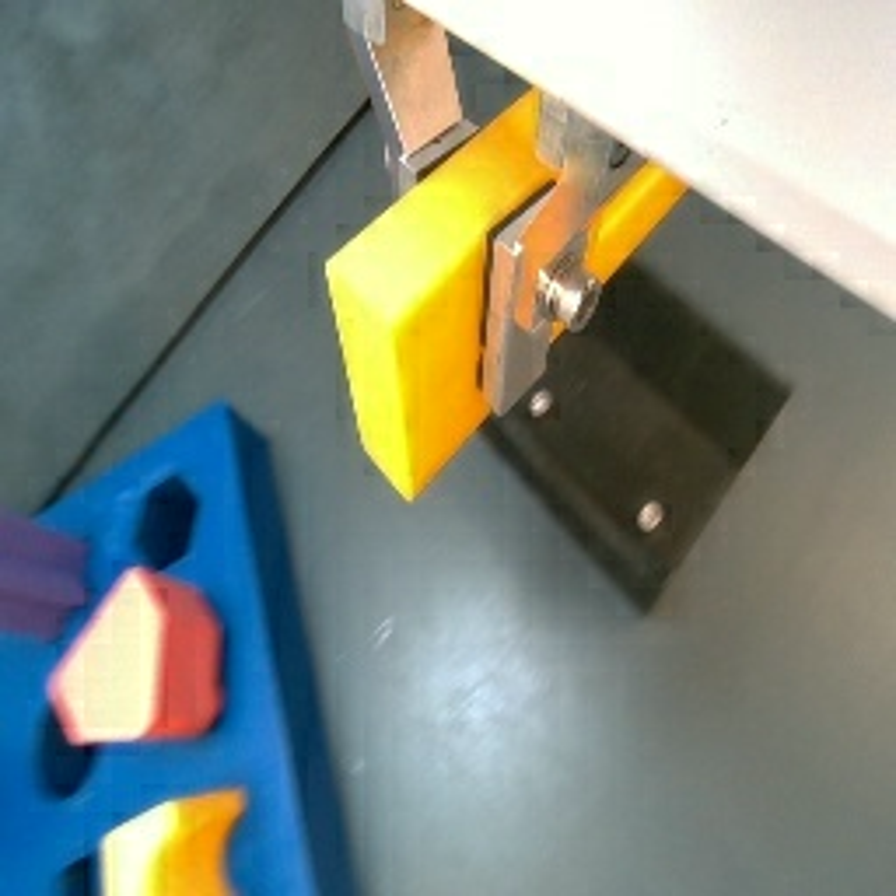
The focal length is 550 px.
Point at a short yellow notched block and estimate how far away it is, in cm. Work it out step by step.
Position in the image: (180, 848)
Endpoints: (103, 843), (225, 843)
Apparent size = 225 − 103 = 122 px
True size ≈ 5.3 cm
Distance from the camera = focal length × true size / apparent size = 550 × 5.3 / 122 = 23.9 cm
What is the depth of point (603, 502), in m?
0.297
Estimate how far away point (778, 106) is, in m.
0.061
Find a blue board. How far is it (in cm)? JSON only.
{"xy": [236, 554], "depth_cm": 29.4}
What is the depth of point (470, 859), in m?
0.275
